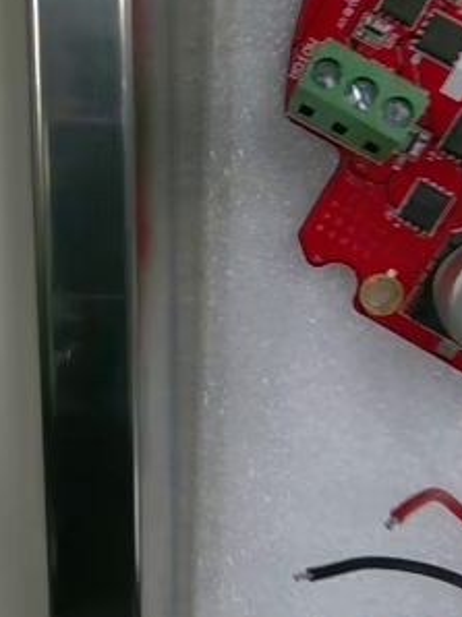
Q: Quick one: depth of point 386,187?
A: 4.7 inches.
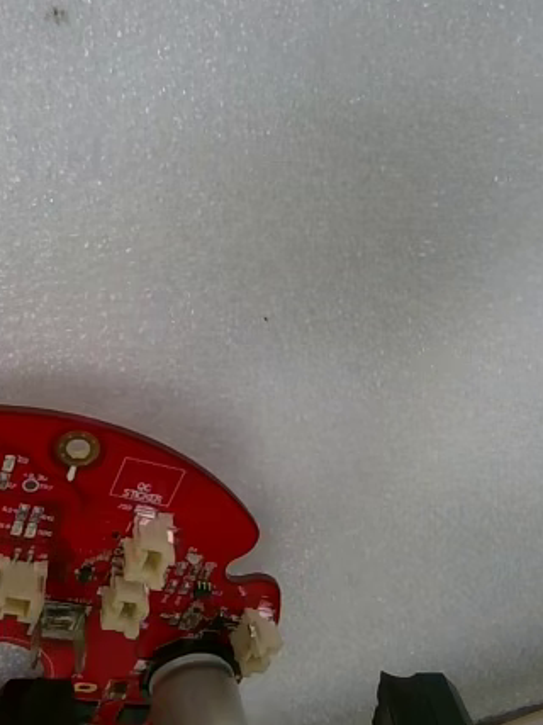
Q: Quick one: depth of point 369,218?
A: 4.3 inches.
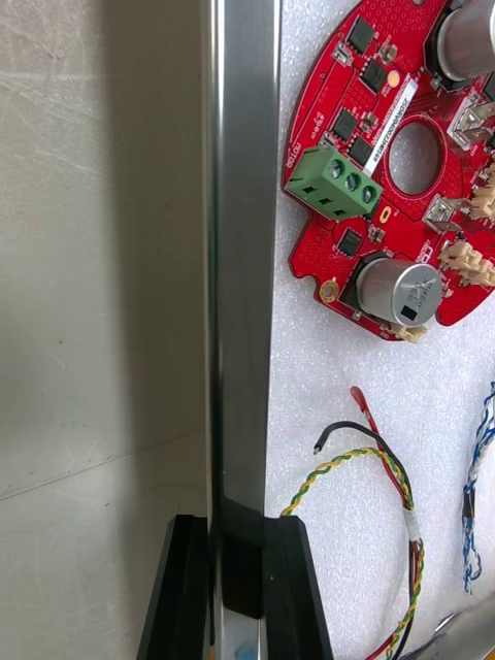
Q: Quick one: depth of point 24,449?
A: 3.9 inches.
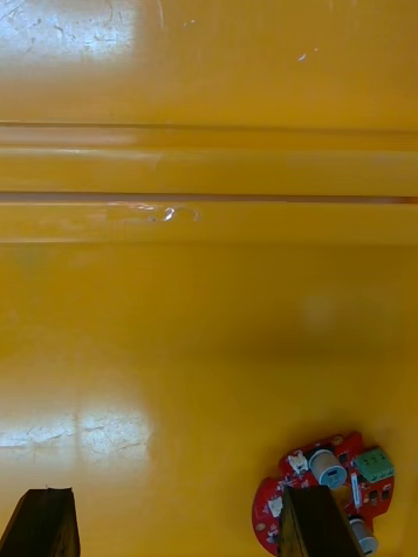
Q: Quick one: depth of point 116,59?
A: 7.7 inches.
